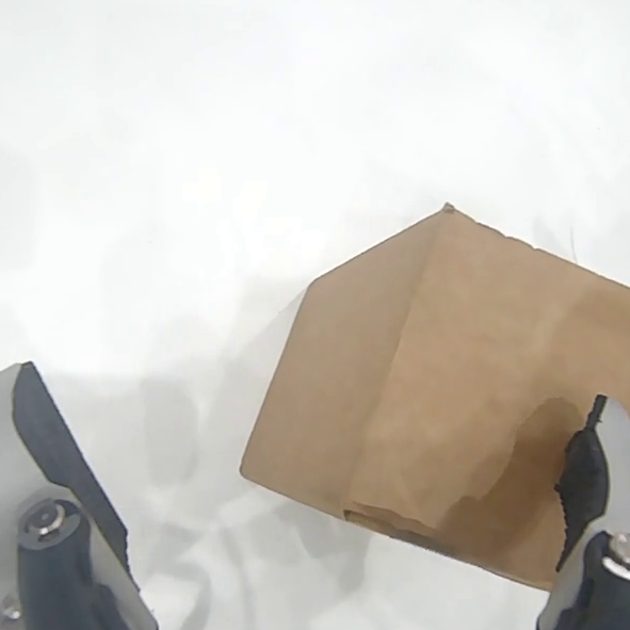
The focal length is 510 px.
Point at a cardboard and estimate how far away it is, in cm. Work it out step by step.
Pixel: (438, 372)
Endpoints: (422, 545), (535, 250)
Size in pixels = sqrt((535 - 422)**2 + (545 - 250)**2) = 316 px
Real size ~ 7.7 cm
Distance = focal length * real size / size in pixels = 510 * 7.7 / 316 = 12.4 cm
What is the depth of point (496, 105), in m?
0.26
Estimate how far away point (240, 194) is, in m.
0.19
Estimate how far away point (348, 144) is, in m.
0.21
